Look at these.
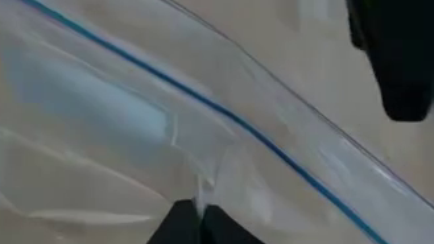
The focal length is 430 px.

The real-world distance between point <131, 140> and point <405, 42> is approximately 14.9 centimetres.
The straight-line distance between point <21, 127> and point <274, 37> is 21.9 centimetres.
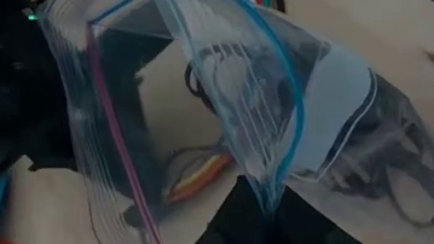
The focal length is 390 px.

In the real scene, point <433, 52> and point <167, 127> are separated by 18.1 centimetres, point to point.
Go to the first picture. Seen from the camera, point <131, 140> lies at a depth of 23.9 centimetres.
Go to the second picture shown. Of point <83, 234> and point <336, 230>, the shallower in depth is point <336, 230>.
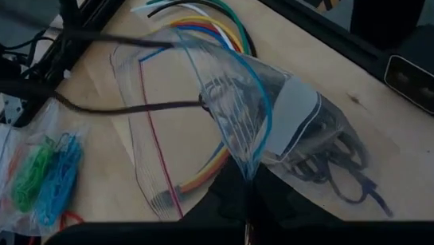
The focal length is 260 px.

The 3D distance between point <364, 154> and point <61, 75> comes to 49.6 centimetres.
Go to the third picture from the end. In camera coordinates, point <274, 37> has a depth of 35.3 centimetres.
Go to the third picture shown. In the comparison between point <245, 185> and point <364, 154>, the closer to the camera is point <245, 185>.
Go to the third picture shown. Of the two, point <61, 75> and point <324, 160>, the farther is point <61, 75>.
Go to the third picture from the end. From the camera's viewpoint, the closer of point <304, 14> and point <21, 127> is point <21, 127>.
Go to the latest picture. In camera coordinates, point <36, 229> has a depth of 34.8 centimetres.
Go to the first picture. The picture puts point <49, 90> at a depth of 21.3 centimetres.
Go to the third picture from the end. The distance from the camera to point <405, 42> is 13.7 centimetres.
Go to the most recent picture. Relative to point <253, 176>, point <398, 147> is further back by 10.3 centimetres.
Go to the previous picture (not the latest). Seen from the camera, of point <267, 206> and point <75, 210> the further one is point <75, 210>.
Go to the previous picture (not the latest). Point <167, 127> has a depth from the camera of 29.2 centimetres.
